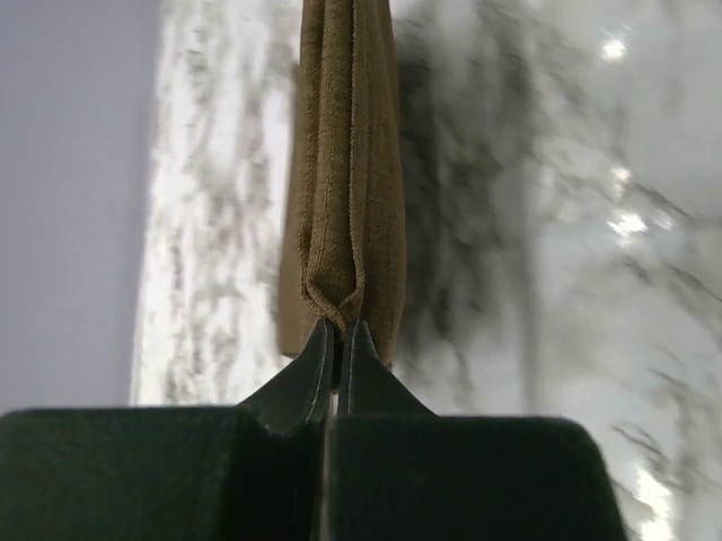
In this image, the depth of the spot at pixel 323,241 is roughly 14.6 cm.
Along the camera's viewing axis, the spot at pixel 514,194 is 24.8 cm out.
The range from the camera to the spot at pixel 493,441 is 3.2 cm.
The spot at pixel 600,321 has a depth from the camera of 21.4 cm.
Measured from the camera, the spot at pixel 563,272 is 22.8 cm away.
The z-distance from the camera to the spot at pixel 420,346 is 27.7 cm.
The range from the camera to the spot at pixel 188,221 is 47.1 cm.
